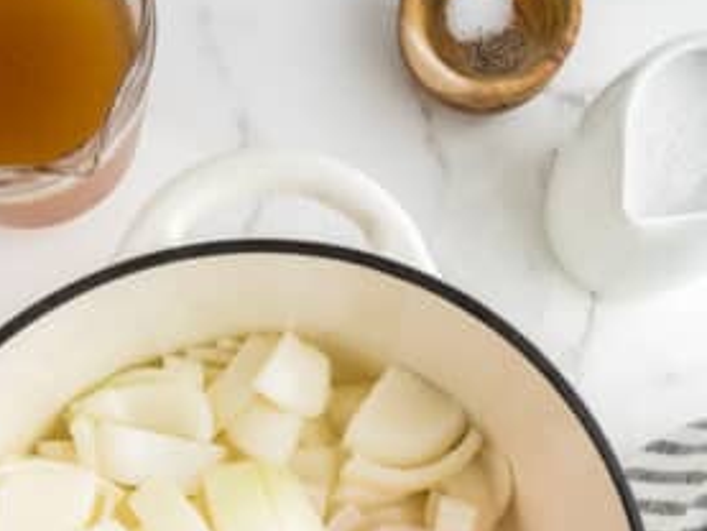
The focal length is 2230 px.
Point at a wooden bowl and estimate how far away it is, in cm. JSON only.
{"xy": [529, 24], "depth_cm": 78.0}
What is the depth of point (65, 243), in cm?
78.3
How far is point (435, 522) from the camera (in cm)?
75.9
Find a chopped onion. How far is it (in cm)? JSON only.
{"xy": [151, 455], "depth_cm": 75.0}
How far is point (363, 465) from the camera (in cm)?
75.2
